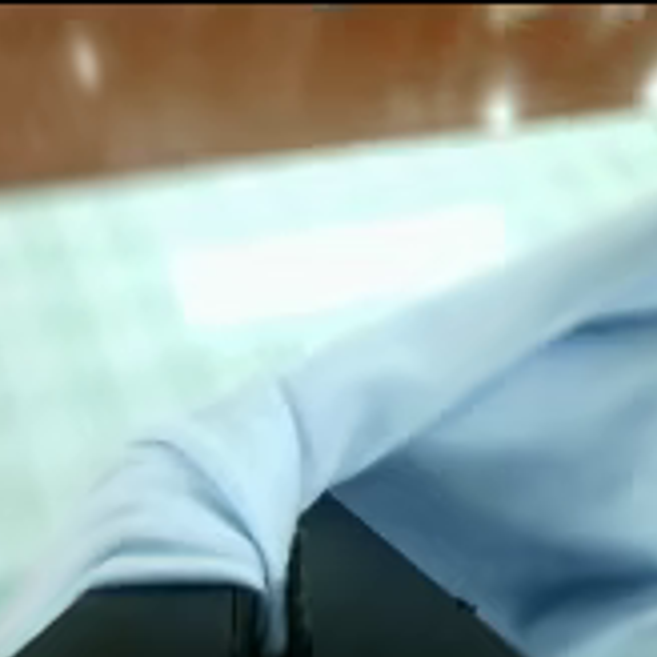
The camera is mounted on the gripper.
As for the point at [54, 434] and the point at [138, 226], the farther away is the point at [138, 226].
By my estimate, the point at [94, 350] is 732 mm from the camera.
The distance from the camera to the point at [58, 414] is 696 mm.
The 3D distance between the point at [2, 362] and the point at [138, 226] comes to 172 mm.
The estimated depth of the point at [74, 350] from the camera is 729 mm.
